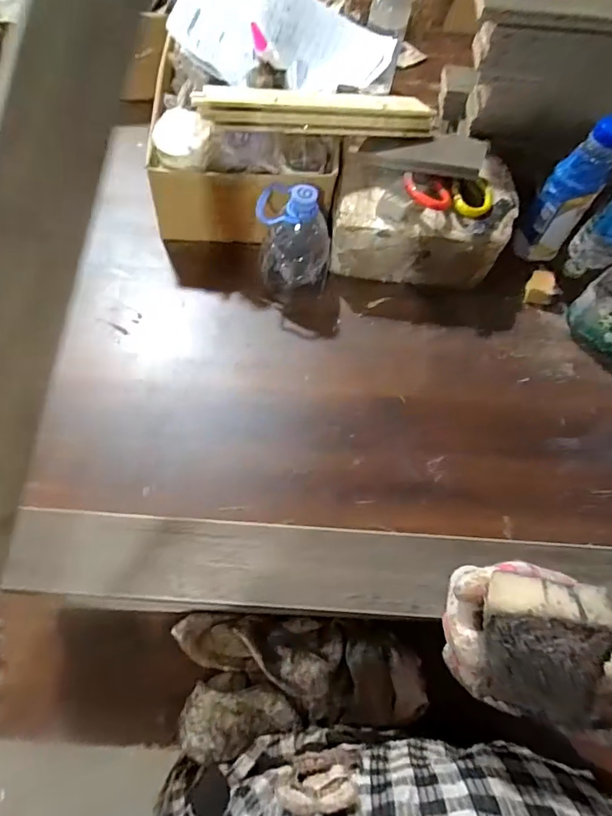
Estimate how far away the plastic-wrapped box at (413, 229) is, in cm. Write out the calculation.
Edges: (333, 212), (517, 212)
Physical span ≈ 25.8 cm
Span in the image = 517 - 333 = 184 px
Focal length ≈ 470 px
Depth = focal length * physical span / span in the image = 470 * 25.8 / 184 = 65.9 cm
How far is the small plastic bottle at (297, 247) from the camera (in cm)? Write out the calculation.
Edges: (292, 185), (300, 290)
Physical span ≈ 13.9 cm
Span in the image = sqrt((300 - 292)^2 + (290 - 185)^2) = 105 px
Depth = focal length * physical span / span in the image = 470 * 13.9 / 105 = 62.2 cm
